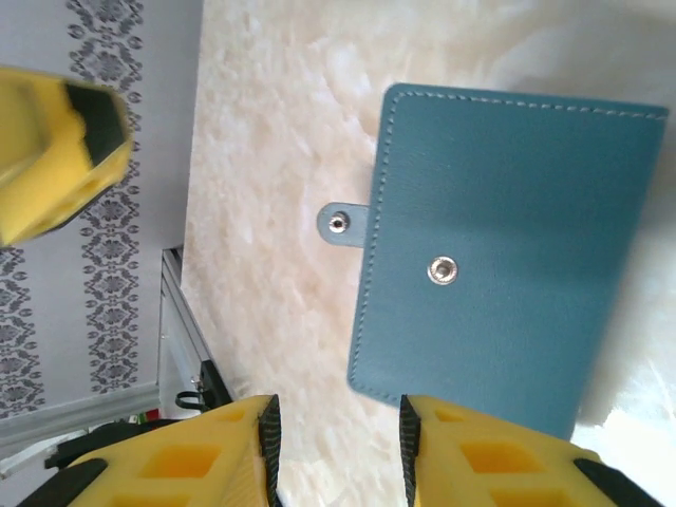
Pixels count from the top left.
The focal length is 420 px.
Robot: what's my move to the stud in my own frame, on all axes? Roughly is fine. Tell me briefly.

Roughly 3 cm to the right, 1 cm up and 4 cm forward.

